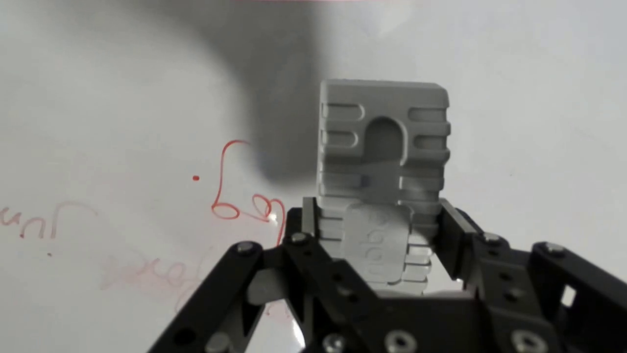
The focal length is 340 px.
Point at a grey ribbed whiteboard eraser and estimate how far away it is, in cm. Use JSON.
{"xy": [384, 153], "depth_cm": 14.6}
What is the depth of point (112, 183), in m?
0.27
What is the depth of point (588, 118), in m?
0.33
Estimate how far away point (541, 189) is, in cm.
34.3
